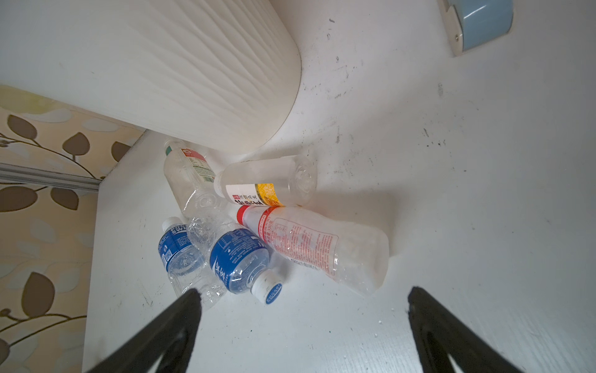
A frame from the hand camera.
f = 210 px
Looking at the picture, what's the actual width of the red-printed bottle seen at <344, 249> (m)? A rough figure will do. approx. 0.05 m
